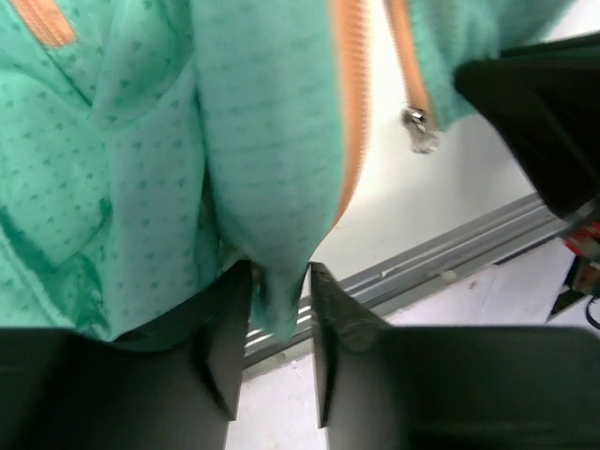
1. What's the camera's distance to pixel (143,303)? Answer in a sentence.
In this image, the depth of pixel (143,303) is roughly 13.3 centimeters.
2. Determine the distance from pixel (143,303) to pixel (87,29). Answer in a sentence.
The vector from pixel (143,303) to pixel (87,29) has a length of 8.9 centimeters.
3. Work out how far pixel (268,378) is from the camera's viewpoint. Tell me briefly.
Along the camera's viewing axis, pixel (268,378) is 22.9 centimeters out.
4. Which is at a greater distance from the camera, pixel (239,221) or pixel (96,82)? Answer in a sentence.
Of pixel (239,221) and pixel (96,82), the camera is farther from pixel (239,221).
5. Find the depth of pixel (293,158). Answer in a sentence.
From where the picture was taken, pixel (293,158) is about 11.8 centimeters away.
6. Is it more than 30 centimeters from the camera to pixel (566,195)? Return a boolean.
False
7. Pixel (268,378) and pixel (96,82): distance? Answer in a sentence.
Measured in 3D, the distance from pixel (268,378) to pixel (96,82) is 18.8 centimeters.
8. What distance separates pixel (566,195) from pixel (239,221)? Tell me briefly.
The distance of pixel (566,195) from pixel (239,221) is about 13.3 centimeters.
